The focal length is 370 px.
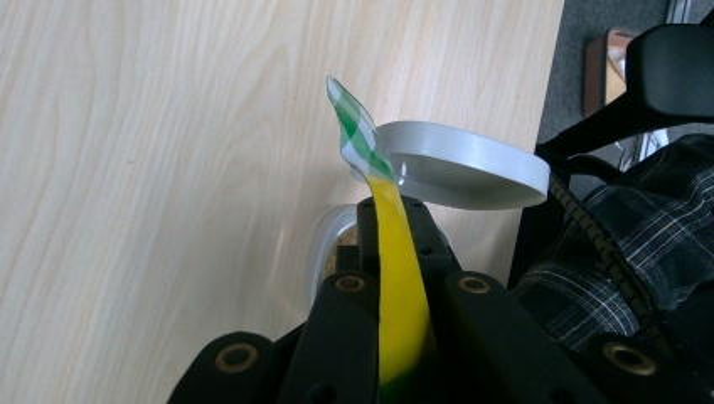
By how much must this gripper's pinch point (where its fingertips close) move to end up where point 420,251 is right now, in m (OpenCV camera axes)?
(0.005, 0.004, -0.029)

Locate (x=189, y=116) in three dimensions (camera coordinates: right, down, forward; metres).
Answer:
(-0.124, -0.063, 0.269)

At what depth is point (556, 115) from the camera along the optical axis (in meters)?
1.083

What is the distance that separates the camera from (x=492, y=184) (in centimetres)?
16.5

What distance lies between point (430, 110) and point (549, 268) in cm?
18.1

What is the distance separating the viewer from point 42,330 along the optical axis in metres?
0.247

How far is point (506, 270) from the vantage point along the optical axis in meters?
0.325

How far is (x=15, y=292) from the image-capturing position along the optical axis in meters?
0.244

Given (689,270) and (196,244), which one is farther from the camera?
(689,270)

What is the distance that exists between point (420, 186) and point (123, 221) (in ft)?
0.693

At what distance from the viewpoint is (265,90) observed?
0.924ft

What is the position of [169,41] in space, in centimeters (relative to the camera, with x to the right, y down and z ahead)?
(-13.9, -11.9, 26.7)

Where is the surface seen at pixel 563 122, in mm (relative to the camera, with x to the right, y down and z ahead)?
(616, -240, 1088)

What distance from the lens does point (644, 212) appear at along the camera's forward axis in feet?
1.051

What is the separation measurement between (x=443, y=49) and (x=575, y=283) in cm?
23.1

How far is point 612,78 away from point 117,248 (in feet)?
4.102

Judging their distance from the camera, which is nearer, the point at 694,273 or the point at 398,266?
the point at 398,266

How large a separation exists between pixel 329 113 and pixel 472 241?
0.163 metres

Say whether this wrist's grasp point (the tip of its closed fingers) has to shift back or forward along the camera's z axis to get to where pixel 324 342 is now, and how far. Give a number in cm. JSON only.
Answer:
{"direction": "back", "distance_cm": 5.6}

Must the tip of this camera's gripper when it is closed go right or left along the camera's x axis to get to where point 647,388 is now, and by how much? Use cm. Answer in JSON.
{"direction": "right", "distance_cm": 3.1}

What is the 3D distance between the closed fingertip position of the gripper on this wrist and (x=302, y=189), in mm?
182

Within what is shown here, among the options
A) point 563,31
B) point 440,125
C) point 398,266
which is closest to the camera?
point 398,266

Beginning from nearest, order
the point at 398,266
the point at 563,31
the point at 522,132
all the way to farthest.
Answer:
1. the point at 398,266
2. the point at 522,132
3. the point at 563,31

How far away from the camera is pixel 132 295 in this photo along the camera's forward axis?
0.849 feet

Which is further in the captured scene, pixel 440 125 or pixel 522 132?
pixel 522 132

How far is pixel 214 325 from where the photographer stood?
0.888 ft

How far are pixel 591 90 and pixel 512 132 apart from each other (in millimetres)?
968
